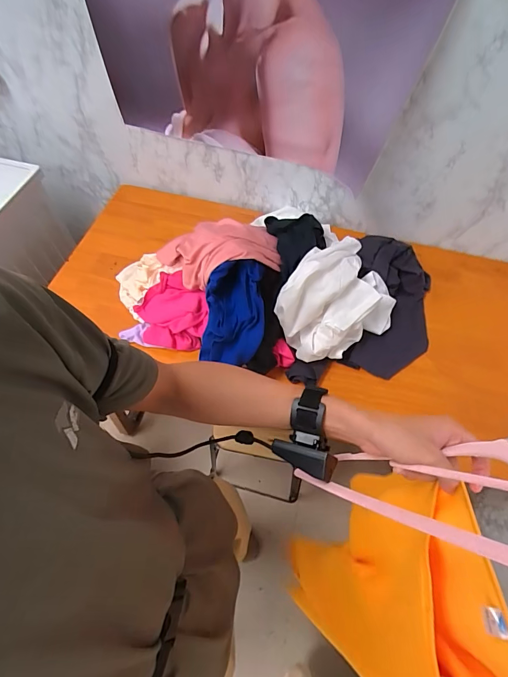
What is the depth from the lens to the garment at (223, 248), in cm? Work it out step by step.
Edges: (163, 266), (274, 237)
True size parallel to the image plane ≈ 25.1 cm
Apparent size = √((274 − 163)² + (266 − 237)²) = 115 px
Focal length ≈ 370 px
Distance from the camera = focal length × true size / apparent size = 370 × 25.1 / 115 = 80.8 cm
